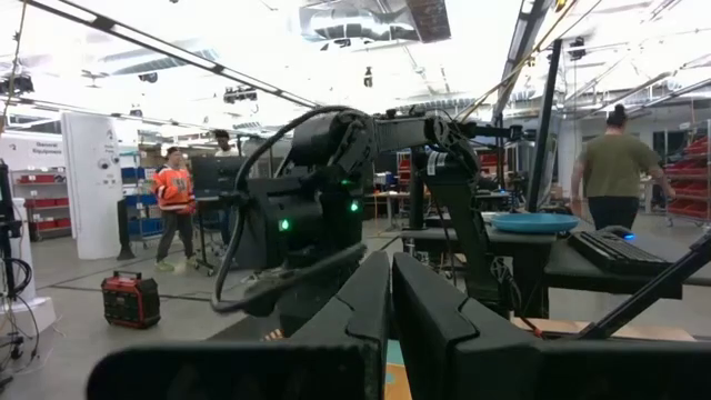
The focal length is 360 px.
How far off is the surface at 80,325 from whoever took this picture?
1) 2.99 m
2) 5.44 m
Answer: 1
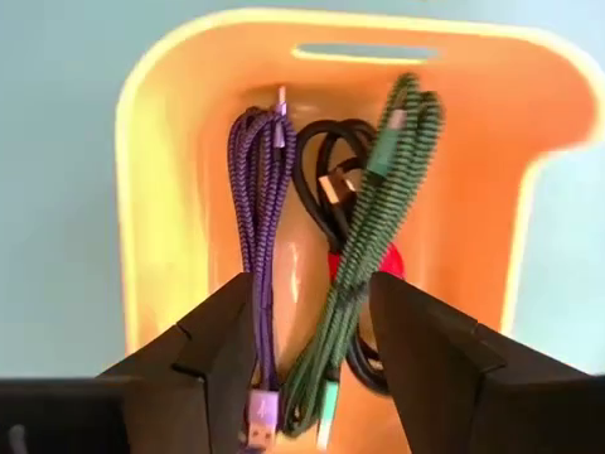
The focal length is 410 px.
How far off is the surface at 167,303 from whoever took this picture?
1) 0.08 m
2) 0.04 m
3) 0.27 m
4) 0.14 m
Answer: 4
